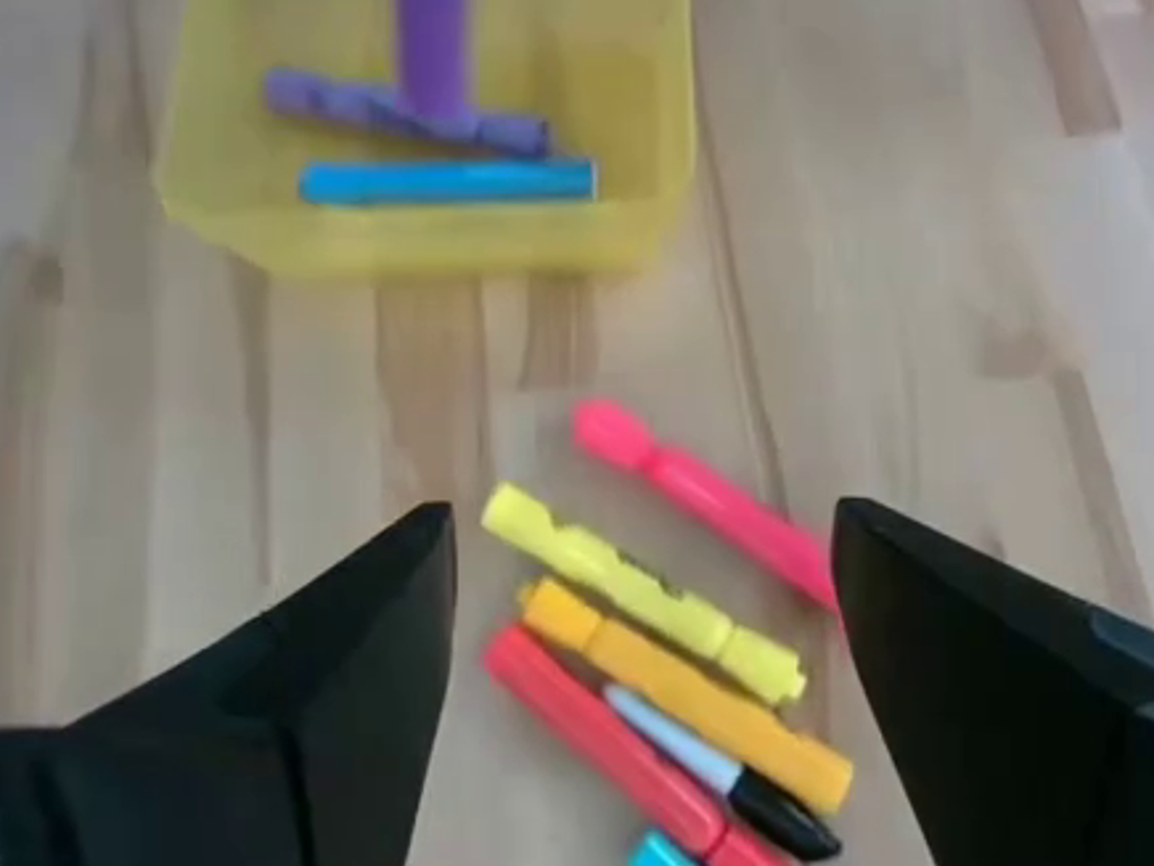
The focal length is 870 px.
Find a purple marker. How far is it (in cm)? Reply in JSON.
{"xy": [305, 96], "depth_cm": 35.8}
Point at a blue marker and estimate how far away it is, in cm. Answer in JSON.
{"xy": [435, 181], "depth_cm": 33.6}
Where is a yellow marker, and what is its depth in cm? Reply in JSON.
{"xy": [763, 666], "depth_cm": 28.1}
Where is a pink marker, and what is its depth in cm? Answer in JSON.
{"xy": [612, 433], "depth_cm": 30.7}
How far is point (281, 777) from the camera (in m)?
0.057
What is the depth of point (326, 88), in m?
0.356
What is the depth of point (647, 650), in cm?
28.5
